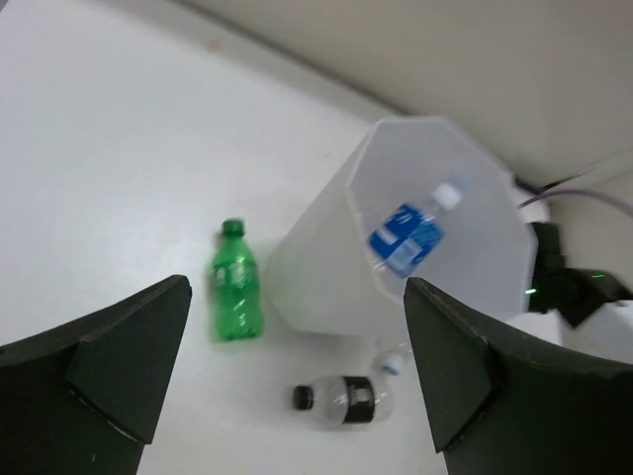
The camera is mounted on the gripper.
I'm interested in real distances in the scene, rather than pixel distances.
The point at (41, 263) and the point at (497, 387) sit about 514 millimeters from each other.
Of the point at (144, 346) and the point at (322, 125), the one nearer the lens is the point at (144, 346).
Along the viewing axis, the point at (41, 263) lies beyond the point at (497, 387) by 375 millimeters.
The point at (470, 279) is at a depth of 432 millimeters.
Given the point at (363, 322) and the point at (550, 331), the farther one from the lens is the point at (550, 331).
